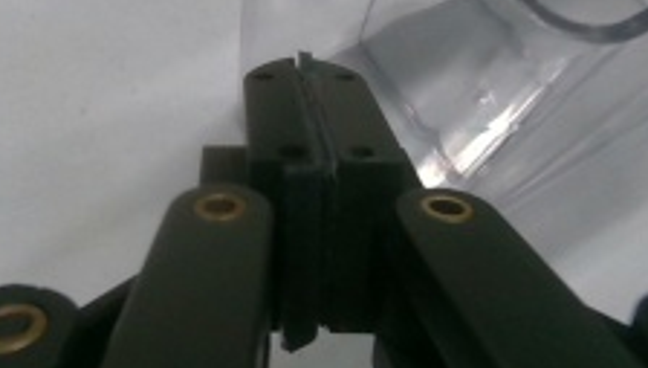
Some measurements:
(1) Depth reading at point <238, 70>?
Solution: 0.169 m
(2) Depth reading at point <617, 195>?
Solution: 0.172 m
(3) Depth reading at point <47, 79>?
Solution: 0.159 m
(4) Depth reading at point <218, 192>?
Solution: 0.083 m
